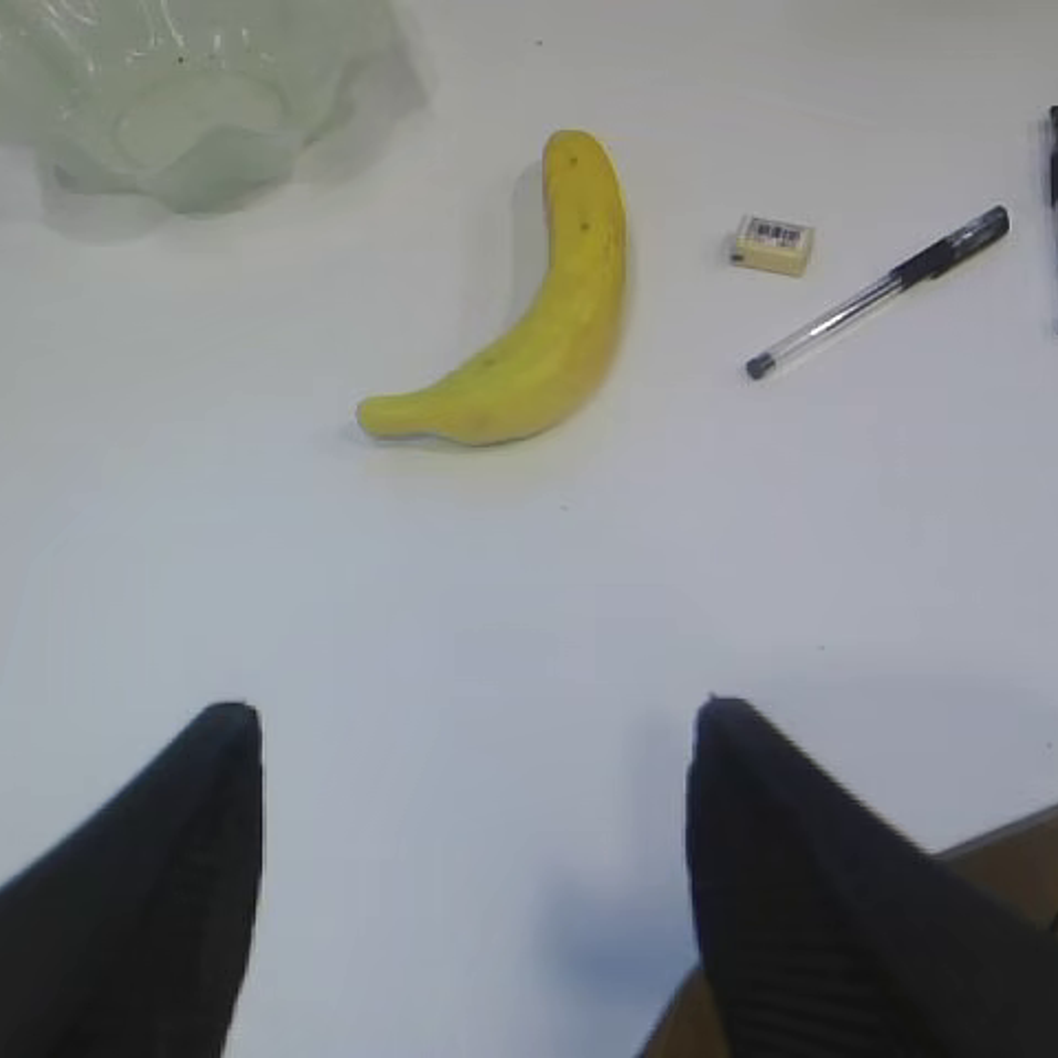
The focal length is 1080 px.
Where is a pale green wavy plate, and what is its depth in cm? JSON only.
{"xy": [36, 100], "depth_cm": 58.6}
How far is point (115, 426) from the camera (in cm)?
45.4
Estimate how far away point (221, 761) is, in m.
0.10
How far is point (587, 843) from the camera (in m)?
0.34
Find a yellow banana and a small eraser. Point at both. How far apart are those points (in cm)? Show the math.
Yellow banana: at (532, 320), depth ≈ 42.7 cm
Small eraser: at (774, 243), depth ≈ 47.7 cm
Difference across the image ≈ 11.7 cm
Depth difference = 47.7 − 42.7 = 5.0 cm
Total distance = √(difference across the image² + depth difference²) = √(11.7² + 5.0²) = 12.7 cm
